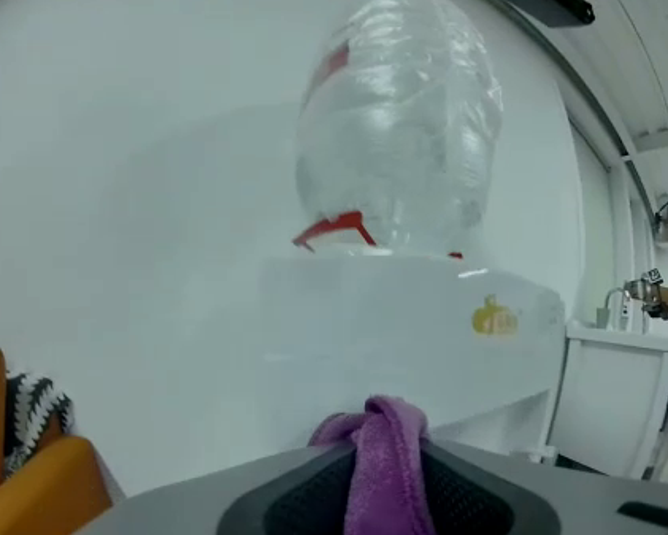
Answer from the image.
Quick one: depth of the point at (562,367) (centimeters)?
Seen from the camera, the point at (562,367) lies at a depth of 70 cm.
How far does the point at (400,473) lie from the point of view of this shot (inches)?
The estimated depth of the point at (400,473) from the camera is 3 in.
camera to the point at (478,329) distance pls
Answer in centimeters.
The point at (478,329) sits 13 cm from the camera.
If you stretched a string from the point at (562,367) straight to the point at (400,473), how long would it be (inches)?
The vector from the point at (562,367) to the point at (400,473) has a length of 48 in.
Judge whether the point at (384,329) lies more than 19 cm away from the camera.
no
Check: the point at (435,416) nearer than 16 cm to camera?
yes
